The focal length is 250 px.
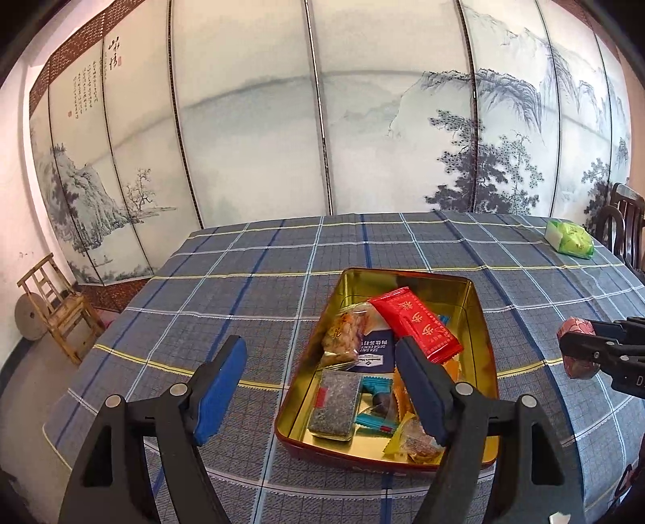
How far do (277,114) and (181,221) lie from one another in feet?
1.893

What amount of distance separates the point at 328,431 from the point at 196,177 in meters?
0.888

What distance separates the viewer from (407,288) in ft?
0.979

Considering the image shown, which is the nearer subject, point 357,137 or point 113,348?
point 113,348

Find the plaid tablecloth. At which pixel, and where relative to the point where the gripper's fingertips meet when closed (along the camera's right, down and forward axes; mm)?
(226, 290), offset (-164, -6, 278)

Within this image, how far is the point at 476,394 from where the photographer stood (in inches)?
2.50

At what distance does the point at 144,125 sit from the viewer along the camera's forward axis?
26.17 inches

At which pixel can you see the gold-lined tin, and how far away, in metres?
(480, 323), 0.231 metres

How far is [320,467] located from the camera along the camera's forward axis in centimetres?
16.6

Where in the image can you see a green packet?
[571,239]

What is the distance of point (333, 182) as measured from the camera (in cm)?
75.5

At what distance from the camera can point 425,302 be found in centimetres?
32.5

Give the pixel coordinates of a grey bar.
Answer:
(335, 403)

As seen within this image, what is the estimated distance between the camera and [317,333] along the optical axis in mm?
247

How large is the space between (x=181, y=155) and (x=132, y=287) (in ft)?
3.045

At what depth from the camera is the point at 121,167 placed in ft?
2.593

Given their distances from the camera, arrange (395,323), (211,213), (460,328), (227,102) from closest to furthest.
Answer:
1. (395,323)
2. (460,328)
3. (227,102)
4. (211,213)

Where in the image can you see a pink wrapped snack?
(575, 327)

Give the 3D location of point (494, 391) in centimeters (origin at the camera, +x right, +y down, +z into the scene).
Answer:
(14.8, 10.0, 15.6)

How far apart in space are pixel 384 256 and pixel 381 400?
0.300 m

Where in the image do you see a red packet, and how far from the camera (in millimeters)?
(419, 323), 251 millimeters

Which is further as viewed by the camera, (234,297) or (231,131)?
(231,131)

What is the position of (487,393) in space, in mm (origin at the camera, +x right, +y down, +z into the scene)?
(152, 108, 169)
